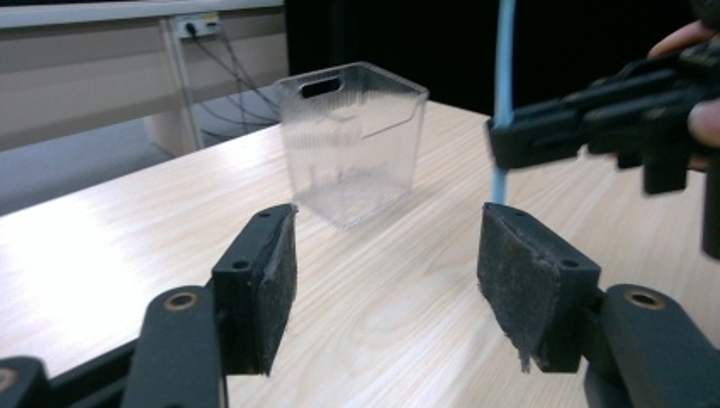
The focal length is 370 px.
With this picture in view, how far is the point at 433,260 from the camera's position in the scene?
300 mm

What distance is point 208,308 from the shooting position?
0.066 meters

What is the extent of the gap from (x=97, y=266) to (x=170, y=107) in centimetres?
137.8

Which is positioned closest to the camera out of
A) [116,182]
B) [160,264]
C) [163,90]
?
[160,264]

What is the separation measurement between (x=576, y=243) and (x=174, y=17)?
1514 mm

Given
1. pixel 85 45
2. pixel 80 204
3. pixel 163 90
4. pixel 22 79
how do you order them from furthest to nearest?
1. pixel 163 90
2. pixel 85 45
3. pixel 22 79
4. pixel 80 204

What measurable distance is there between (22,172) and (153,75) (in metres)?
0.861

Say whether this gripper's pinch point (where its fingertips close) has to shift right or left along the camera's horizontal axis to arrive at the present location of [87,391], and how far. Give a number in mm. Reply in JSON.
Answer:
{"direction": "left", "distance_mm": 55}

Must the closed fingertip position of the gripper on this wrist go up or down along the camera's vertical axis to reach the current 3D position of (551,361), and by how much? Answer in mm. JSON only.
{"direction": "down", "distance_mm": 24}

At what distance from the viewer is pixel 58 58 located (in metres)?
1.154

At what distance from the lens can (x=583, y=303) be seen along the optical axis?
2.75 inches

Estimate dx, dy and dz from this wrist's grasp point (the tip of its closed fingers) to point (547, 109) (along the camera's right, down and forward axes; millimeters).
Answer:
(87, -56, 75)

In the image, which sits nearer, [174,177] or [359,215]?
[359,215]

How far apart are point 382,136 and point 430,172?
0.133 m

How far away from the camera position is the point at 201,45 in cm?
144.3

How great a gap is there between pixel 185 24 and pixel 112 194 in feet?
4.147

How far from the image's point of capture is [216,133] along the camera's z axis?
1969 mm

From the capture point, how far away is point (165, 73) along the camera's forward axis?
140.1 centimetres

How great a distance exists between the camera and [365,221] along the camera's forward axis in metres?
0.342

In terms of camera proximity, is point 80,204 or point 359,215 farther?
point 80,204

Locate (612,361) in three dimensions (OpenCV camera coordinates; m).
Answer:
(0.044, 0.027, 0.063)

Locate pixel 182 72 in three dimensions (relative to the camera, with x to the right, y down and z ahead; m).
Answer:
(-0.694, -0.516, 1.435)

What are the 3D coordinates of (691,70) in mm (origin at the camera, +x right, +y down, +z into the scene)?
(159, -64, 175)

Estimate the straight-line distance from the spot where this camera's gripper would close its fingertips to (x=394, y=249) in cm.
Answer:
20.1

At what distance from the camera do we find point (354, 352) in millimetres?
228

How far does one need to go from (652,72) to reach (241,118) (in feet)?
6.987

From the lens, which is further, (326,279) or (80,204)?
(80,204)
